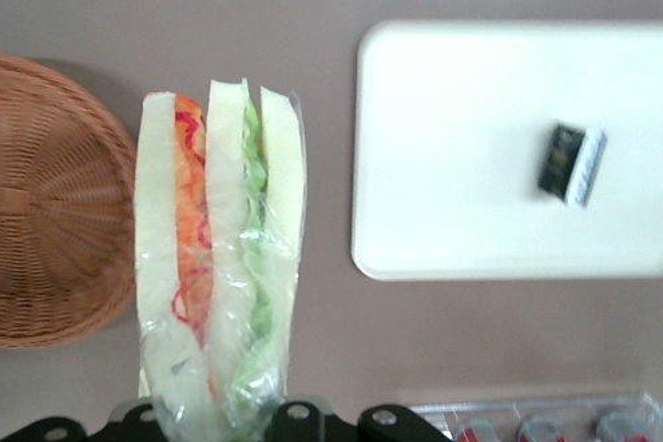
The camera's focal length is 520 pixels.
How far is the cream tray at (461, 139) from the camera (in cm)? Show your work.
Physical span ≈ 27.5 cm
Edges: (533, 23), (533, 278)
Span in the image = 278 − 23 = 255 px
Distance = focal length × physical span / span in the image = 520 × 27.5 / 255 = 56.1 cm
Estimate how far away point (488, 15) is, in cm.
50.3
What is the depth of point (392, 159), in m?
0.538
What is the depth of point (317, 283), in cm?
57.8
